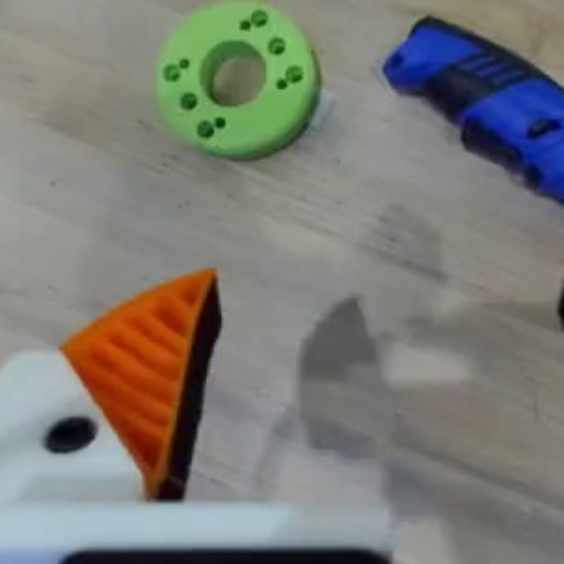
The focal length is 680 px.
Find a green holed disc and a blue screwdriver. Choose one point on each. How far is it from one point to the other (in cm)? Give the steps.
Green holed disc: at (235, 28), depth ~ 37.9 cm
Blue screwdriver: at (546, 133), depth ~ 34.5 cm
Gap in the image plane ~ 17.7 cm
Depth gap = 37.9 - 34.5 = 3.4 cm
Total distance = sqrt(gap in the image plane**2 + depth gap**2) = sqrt(17.7**2 + 3.4**2) = 18.0 cm
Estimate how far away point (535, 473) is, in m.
0.369
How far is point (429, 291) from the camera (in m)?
0.381
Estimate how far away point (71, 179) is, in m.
0.397
